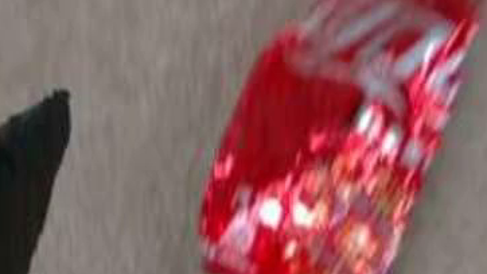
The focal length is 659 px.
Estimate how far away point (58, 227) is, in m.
0.284
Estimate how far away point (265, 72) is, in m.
0.229
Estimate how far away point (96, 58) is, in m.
0.285
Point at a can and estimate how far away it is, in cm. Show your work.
Position in the image: (340, 169)
Opposite edges: (248, 78), (438, 150)
Apparent size = √((438 − 248)² + (150 − 78)²) = 203 px
True size ≈ 7.0 cm
Depth = focal length × true size ÷ apparent size = 659 × 7.0 ÷ 203 = 22.7 cm
